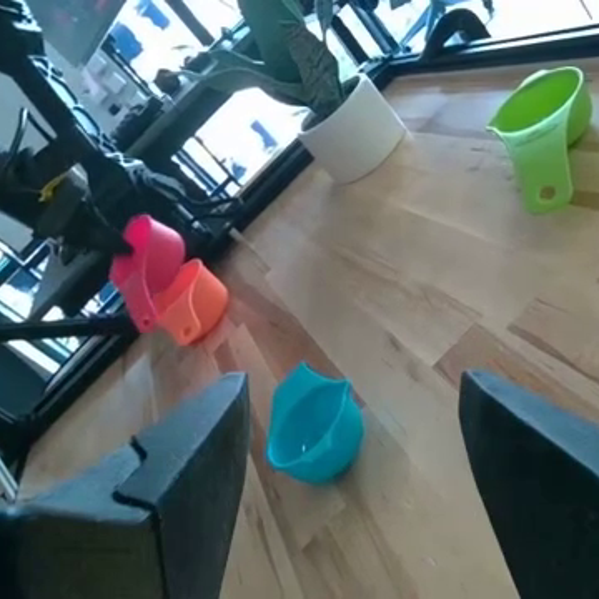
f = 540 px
Q1. If you push the green measuring cup sideways from its right side, as seen from the camera, does it move away from the gripper or toward the gripper?
A1. Toward the gripper.

Q2. When adding a border on one side to centre the green measuring cup, which side is left without a border, right or left?
A2. Left.

